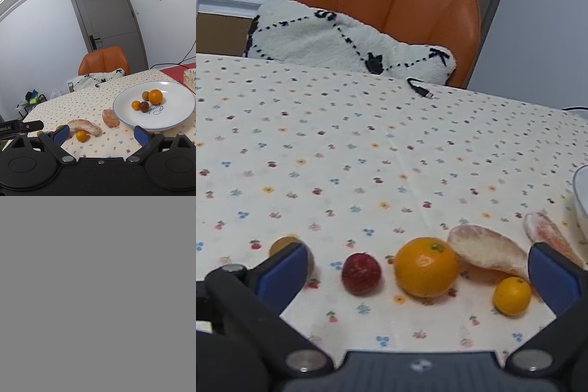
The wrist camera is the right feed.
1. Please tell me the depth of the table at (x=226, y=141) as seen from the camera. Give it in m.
0.29 m
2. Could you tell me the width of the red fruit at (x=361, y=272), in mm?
24 mm
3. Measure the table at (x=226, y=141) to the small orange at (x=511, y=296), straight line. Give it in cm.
25 cm
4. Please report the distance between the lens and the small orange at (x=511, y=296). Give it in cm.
23 cm
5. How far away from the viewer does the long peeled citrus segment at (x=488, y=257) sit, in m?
0.24 m
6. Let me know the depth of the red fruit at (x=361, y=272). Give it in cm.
21 cm
